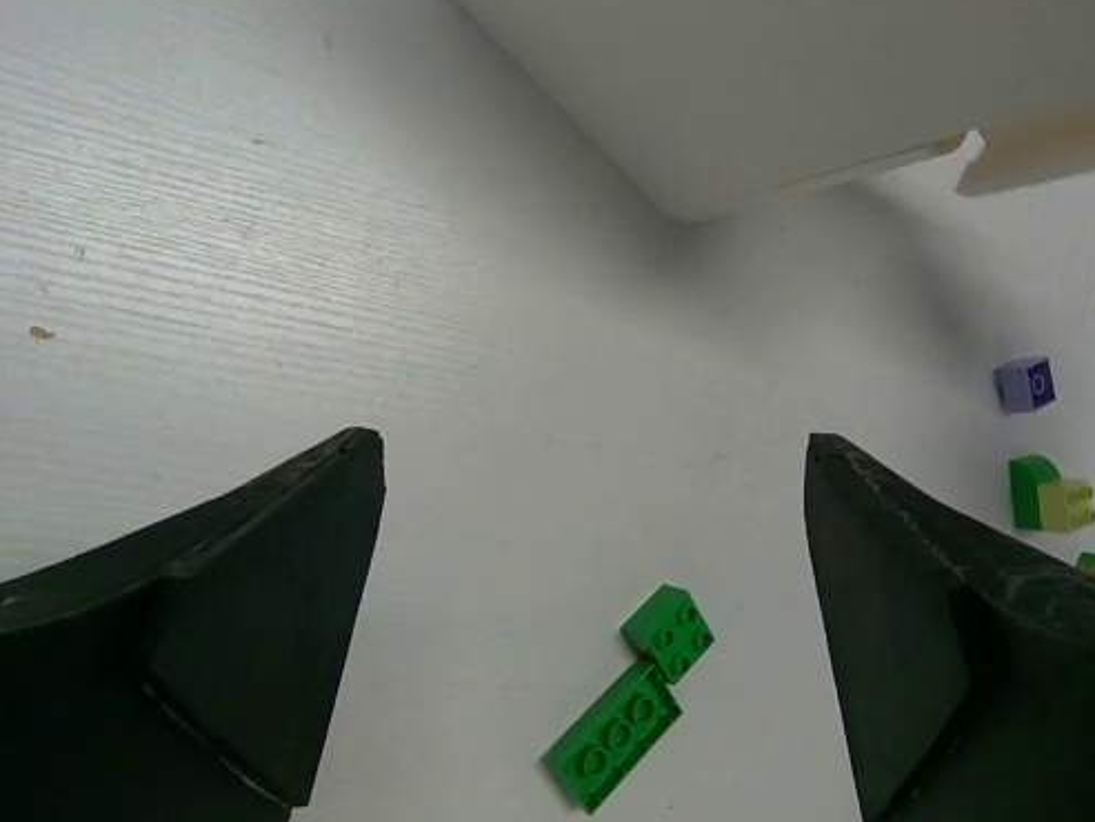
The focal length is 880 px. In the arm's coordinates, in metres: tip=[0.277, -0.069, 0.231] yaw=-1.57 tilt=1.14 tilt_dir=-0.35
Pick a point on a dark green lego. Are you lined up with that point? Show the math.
Dark green lego: pixel (665, 632)
Spot straight below the gripper: (256, 459)
Gap right in the picture ≈ 0.178 m
Gap up in the picture ≈ -0.076 m
Picture right, in the arm's axes = (cos(yaw), sin(yaw)) = (cos(-1.57), sin(-1.57)) = (0.001, -1.000)
Picture up, in the arm's axes = (-sin(yaw), cos(yaw)) = (1.000, 0.001)
Move = gap right × picture right + gap up × picture up = 0.178 × (0.001, -1.000) + (-0.076) × (1.000, 0.001) = (-0.076, -0.178) m
New position = tip + move = (0.277, -0.069) + (-0.076, -0.178) = (0.201, -0.247) m
Distance to move = √((-0.076)² + (-0.178)²) = 0.194 m
Lined up (within 0.02 m)? 0.194 ≥ 0.02, so no
